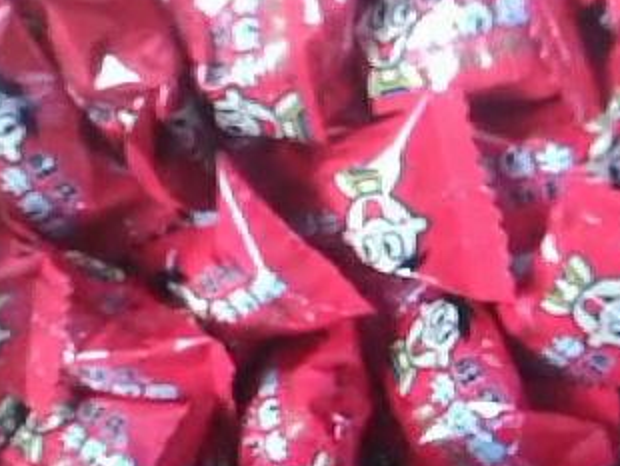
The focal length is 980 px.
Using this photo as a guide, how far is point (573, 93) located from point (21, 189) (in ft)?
0.262

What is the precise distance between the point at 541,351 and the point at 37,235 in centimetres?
7.7

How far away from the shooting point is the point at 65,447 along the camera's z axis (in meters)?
0.149

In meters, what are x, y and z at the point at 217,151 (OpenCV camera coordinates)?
(-0.013, -0.012, 0.144)

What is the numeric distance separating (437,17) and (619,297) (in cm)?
4.2

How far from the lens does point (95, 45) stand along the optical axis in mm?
133

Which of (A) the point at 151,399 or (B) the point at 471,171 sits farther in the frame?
(A) the point at 151,399

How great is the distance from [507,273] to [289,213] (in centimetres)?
3.3

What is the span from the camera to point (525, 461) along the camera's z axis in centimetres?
13.1

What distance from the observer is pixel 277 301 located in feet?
0.445

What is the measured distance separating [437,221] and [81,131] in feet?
0.186

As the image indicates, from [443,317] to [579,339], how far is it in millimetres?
20

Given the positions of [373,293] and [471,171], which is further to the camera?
[373,293]

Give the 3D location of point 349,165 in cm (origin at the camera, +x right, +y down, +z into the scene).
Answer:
(0.5, -0.9, 13.2)

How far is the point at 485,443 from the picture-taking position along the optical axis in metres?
0.132

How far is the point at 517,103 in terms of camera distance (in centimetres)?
12.9

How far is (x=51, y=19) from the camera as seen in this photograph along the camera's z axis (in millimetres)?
133

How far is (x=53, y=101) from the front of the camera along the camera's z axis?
146 millimetres

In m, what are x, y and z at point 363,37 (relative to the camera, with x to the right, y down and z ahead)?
(0.007, -0.026, 0.135)

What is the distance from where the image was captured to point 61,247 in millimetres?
152
